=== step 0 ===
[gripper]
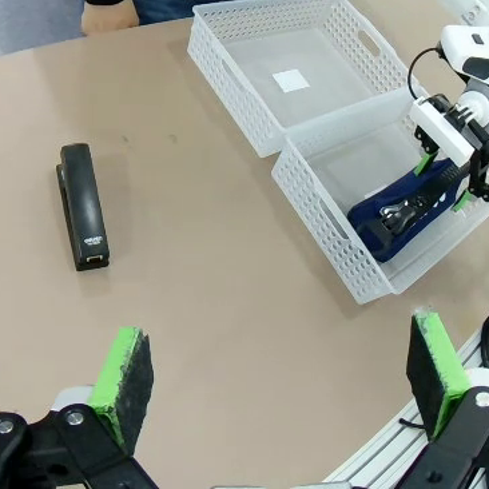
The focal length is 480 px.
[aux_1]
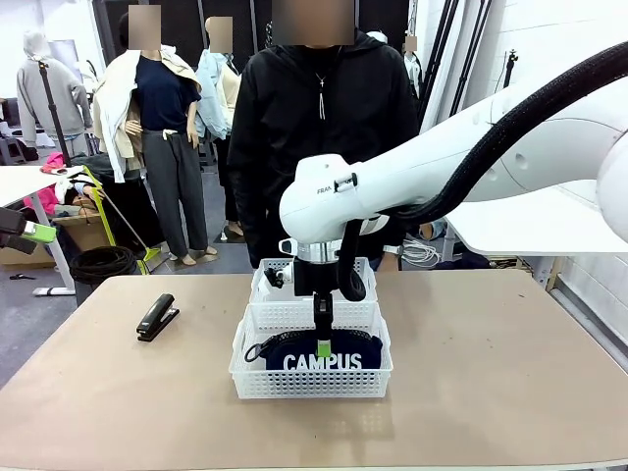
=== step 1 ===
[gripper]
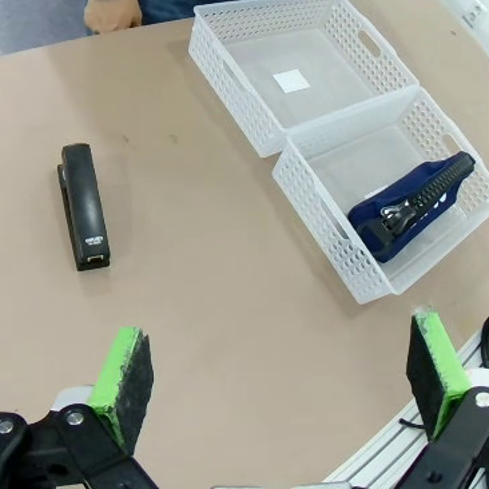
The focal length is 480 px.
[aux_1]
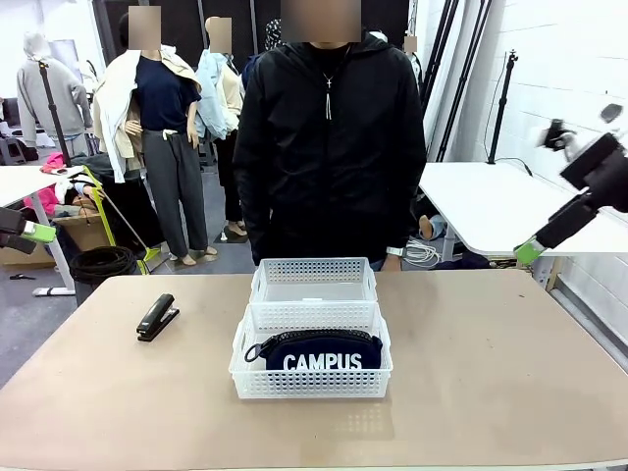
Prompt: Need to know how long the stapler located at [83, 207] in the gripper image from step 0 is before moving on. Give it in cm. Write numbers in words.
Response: twelve centimetres

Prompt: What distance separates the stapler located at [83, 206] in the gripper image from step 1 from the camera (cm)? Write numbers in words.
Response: forty-two centimetres

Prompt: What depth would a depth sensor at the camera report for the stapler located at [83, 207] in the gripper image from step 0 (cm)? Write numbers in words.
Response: forty-two centimetres

